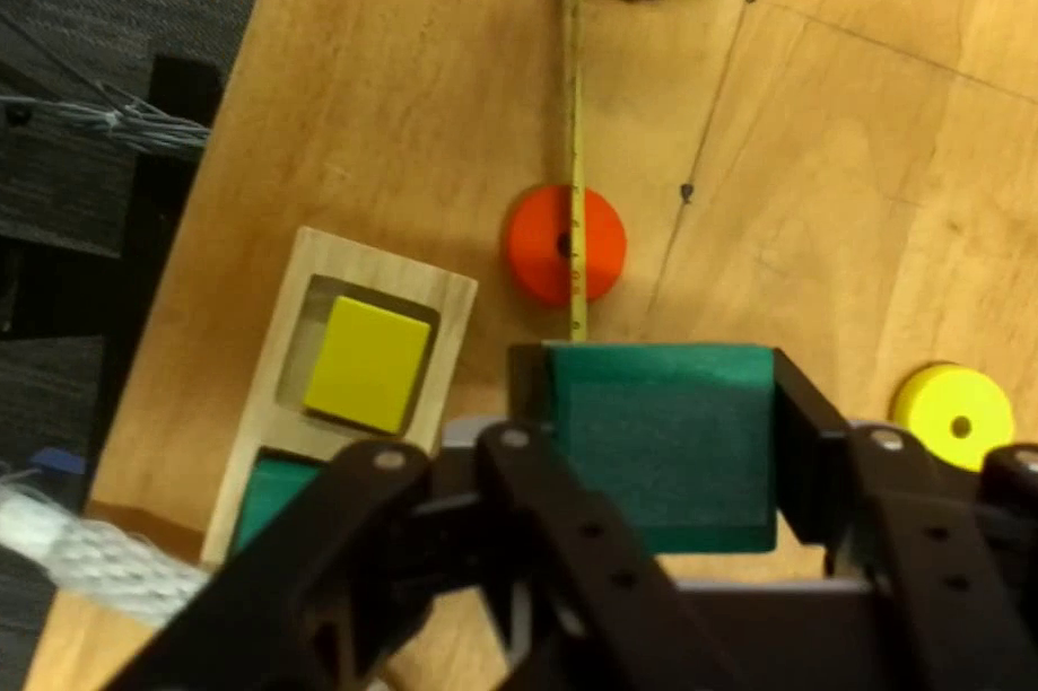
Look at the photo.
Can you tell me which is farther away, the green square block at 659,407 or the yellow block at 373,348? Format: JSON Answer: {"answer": "yellow block"}
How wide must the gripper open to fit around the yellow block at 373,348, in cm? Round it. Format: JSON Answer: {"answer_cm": 3}
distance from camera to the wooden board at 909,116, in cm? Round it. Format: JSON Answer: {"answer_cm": 27}
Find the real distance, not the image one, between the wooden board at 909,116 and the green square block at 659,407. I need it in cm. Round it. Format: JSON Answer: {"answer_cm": 18}
